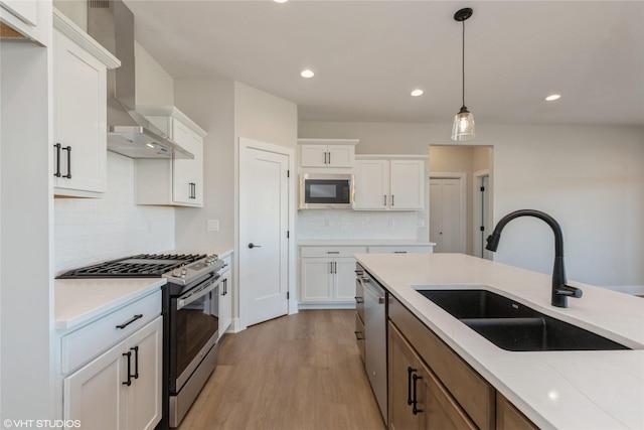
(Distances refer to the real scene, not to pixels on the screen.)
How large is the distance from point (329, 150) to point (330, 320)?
224cm

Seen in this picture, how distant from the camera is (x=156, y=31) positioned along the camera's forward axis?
91.8 inches

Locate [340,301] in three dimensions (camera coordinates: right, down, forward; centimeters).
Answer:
(25, 115, 380)

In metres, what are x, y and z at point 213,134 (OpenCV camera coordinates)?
(-1.18, -0.88, 3.12)

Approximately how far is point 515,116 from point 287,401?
4.74 metres

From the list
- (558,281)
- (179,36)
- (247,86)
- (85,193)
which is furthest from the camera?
(247,86)

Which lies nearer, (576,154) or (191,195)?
(191,195)

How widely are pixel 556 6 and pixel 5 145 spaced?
315cm

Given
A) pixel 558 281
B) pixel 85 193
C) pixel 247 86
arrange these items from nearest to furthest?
pixel 558 281 < pixel 85 193 < pixel 247 86

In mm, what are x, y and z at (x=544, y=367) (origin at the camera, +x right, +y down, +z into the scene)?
(516, 352, 662)

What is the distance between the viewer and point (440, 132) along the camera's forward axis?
4590 mm

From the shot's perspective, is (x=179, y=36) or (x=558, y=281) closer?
(x=558, y=281)

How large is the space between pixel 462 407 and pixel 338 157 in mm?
3475

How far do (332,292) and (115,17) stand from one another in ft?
11.1

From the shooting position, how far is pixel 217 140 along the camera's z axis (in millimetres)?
3119

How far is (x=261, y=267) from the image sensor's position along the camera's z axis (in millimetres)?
3342

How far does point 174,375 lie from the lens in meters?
1.64

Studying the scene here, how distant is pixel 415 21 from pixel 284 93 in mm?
1716

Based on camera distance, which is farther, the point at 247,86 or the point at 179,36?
the point at 247,86

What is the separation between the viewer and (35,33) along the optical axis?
0.94 meters

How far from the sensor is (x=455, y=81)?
3162 mm

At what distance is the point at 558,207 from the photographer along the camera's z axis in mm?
4664

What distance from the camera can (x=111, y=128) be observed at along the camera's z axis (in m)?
1.69
